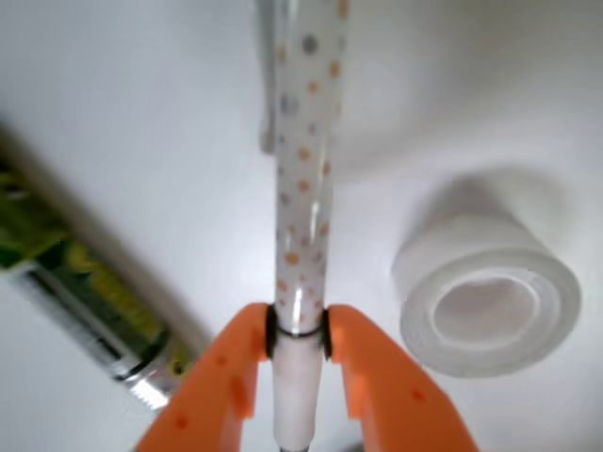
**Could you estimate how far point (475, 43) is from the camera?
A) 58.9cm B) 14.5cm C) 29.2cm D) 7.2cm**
D)

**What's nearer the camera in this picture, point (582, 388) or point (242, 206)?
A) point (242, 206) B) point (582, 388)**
A)

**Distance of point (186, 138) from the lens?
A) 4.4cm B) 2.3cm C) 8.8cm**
C)

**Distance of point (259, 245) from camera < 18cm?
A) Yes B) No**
A)

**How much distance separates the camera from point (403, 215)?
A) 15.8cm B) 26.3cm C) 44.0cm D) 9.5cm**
D)

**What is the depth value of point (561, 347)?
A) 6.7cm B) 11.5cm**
B)

